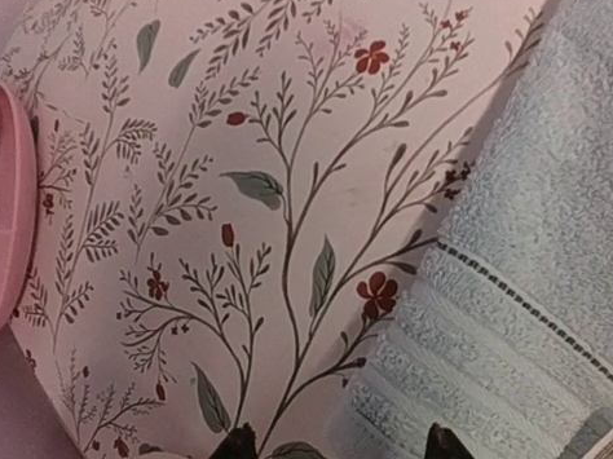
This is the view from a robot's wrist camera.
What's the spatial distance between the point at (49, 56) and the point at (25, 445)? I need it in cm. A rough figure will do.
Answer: 28 cm.
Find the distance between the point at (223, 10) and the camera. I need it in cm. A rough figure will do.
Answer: 20 cm.
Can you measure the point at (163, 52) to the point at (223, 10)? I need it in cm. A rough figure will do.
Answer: 4 cm.
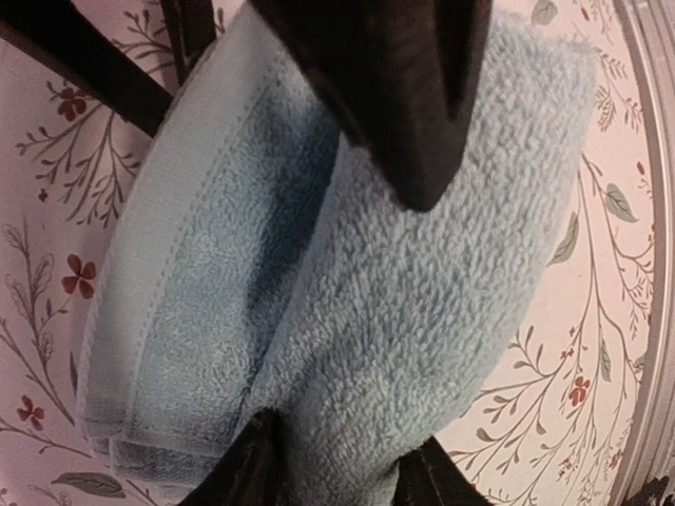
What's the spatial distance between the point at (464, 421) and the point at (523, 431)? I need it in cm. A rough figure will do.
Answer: 4 cm.
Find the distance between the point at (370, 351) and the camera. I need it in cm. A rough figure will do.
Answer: 7 cm.
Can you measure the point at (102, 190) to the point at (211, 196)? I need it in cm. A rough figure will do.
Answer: 4 cm.
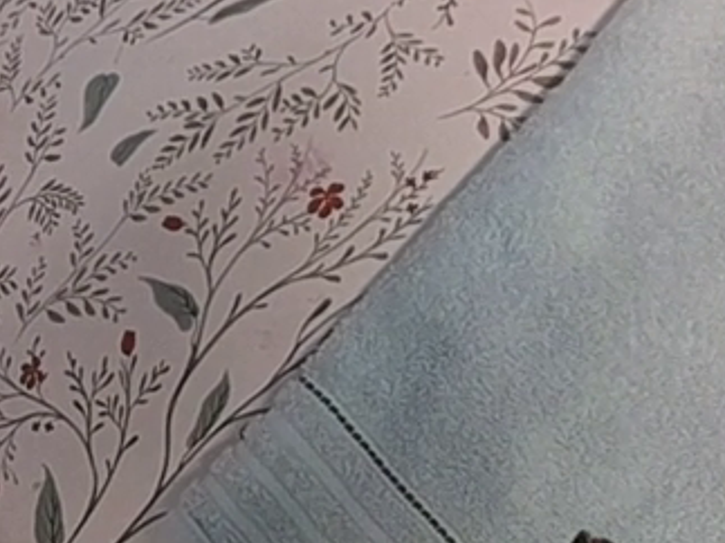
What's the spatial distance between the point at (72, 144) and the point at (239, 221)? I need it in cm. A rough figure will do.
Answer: 10 cm.
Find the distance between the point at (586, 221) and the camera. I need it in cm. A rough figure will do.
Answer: 25 cm.
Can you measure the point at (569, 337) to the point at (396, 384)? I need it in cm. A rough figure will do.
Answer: 6 cm.
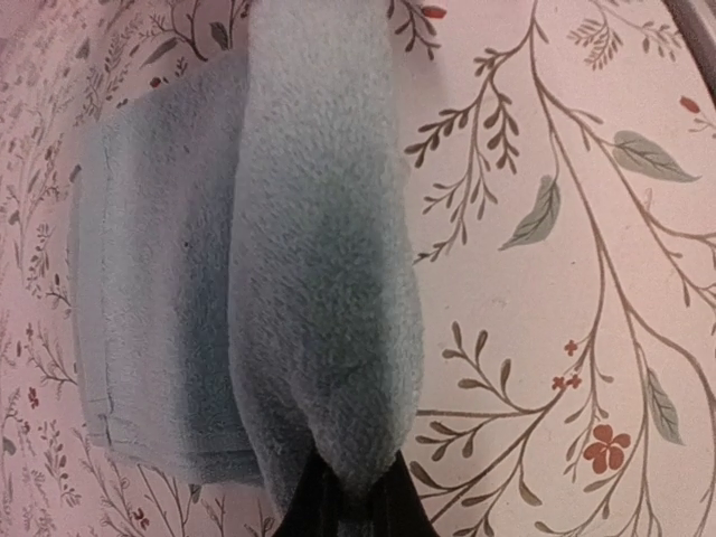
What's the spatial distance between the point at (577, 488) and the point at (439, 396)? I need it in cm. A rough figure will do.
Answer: 6 cm.
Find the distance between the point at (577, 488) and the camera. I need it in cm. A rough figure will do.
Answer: 9 cm.
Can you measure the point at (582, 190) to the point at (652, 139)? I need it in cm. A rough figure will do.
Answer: 4 cm.
